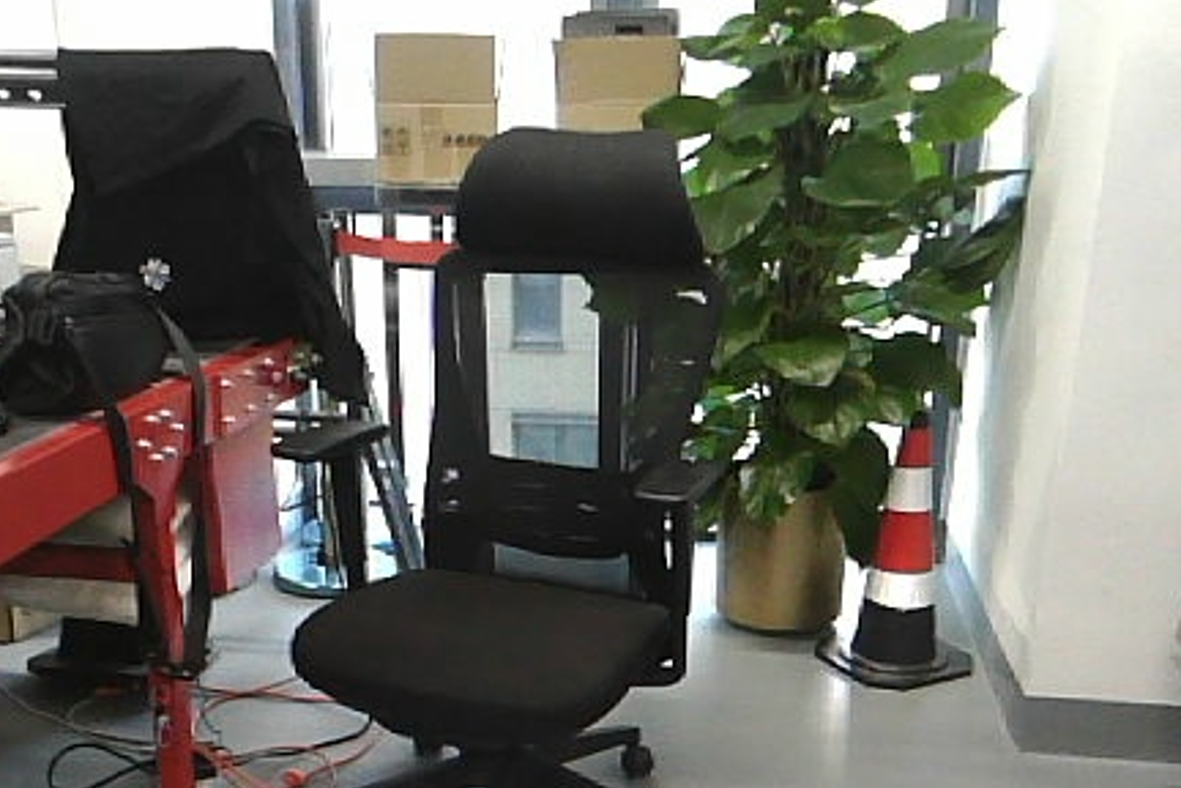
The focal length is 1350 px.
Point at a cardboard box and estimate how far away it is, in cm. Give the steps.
Pixel: (608, 75)
Edge pixels: (559, 83), (679, 83)
Size in pixels = 679 - 559 = 120 px
Actual size ≈ 23.4 cm
Distance = focal length · actual size / size in pixels = 1350 · 23.4 / 120 = 263.2 cm
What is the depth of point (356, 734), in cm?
245.1
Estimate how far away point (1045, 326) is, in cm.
231.5
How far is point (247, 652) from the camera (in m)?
2.81
